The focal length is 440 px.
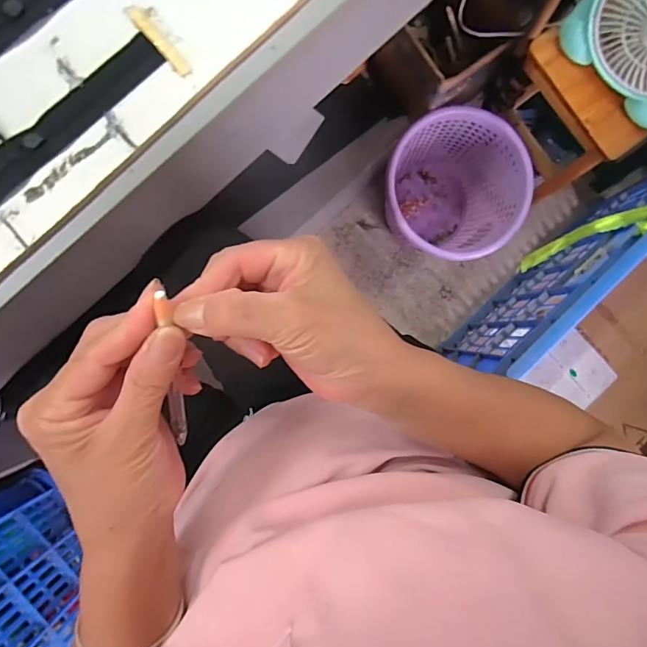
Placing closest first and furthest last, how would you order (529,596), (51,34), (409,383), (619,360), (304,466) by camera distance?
1. (529,596)
2. (409,383)
3. (304,466)
4. (51,34)
5. (619,360)

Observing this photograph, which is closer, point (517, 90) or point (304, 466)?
point (304, 466)

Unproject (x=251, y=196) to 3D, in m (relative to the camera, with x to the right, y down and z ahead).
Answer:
(-0.157, -0.279, 0.964)

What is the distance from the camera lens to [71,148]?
0.35m

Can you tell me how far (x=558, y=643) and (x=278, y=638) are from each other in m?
0.13

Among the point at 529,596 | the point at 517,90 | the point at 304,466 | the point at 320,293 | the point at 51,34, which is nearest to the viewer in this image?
the point at 529,596

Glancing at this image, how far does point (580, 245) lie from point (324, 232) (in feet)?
1.89

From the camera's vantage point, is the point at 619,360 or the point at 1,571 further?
the point at 619,360

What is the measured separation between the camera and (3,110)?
0.35 meters

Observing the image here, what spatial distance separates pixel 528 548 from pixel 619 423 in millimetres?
1094

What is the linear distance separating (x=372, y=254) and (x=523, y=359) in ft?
1.85

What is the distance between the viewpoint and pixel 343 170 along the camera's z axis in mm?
857

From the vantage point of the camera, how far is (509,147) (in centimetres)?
80.8

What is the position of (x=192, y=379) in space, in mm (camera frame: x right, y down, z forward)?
(-78, 33, 266)

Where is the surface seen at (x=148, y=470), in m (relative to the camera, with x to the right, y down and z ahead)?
(-0.089, 0.074, 0.230)

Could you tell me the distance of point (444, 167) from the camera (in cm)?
101.6

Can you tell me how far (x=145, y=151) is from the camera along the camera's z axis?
1.167 feet

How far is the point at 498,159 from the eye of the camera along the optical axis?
2.819ft

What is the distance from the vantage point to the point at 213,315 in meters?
0.21

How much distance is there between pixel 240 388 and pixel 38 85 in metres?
0.33

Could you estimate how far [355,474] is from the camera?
0.31 m

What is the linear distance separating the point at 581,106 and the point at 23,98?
723mm

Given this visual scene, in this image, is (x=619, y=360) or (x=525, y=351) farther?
(x=619, y=360)
